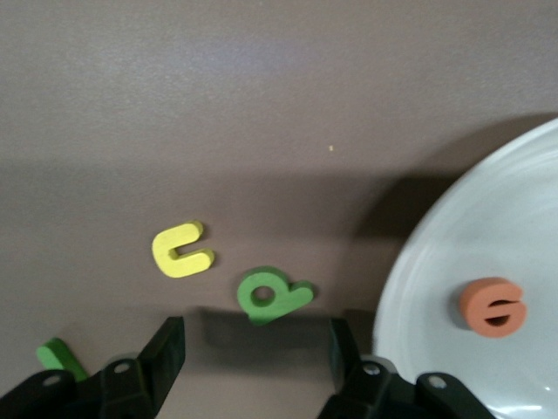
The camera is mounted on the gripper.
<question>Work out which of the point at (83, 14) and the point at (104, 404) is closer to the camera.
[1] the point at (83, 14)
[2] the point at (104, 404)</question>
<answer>2</answer>
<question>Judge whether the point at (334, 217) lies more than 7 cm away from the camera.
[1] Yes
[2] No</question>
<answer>1</answer>
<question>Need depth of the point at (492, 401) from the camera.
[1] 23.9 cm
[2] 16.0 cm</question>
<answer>2</answer>
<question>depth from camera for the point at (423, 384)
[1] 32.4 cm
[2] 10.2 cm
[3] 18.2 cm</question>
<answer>2</answer>
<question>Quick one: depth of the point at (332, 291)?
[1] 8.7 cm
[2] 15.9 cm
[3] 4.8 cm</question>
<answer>2</answer>
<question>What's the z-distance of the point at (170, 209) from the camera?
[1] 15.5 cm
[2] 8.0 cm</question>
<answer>1</answer>
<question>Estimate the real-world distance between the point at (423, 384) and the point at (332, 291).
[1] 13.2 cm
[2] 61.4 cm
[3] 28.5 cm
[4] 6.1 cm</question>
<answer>4</answer>
